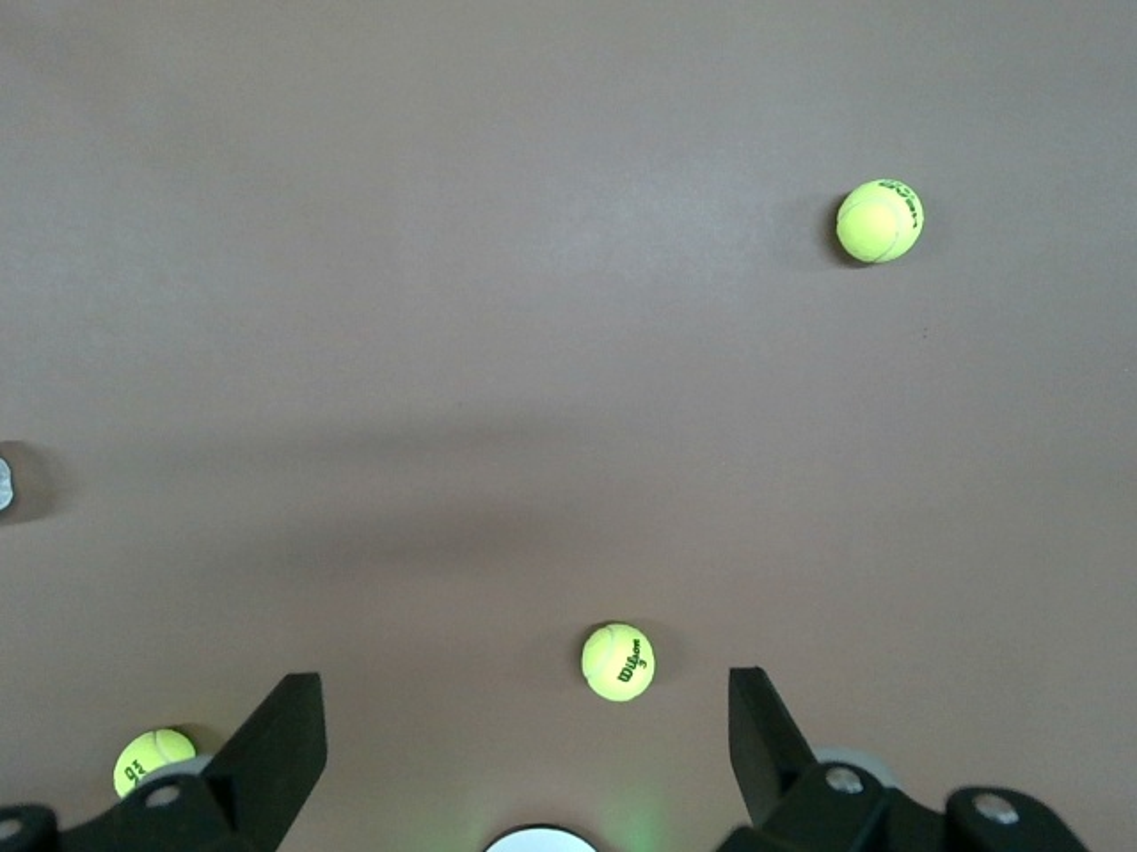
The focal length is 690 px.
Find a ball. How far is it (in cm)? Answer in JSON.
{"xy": [615, 661], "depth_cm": 62.0}
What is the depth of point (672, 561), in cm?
66.4
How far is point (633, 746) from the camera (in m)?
0.70
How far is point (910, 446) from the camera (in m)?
0.64
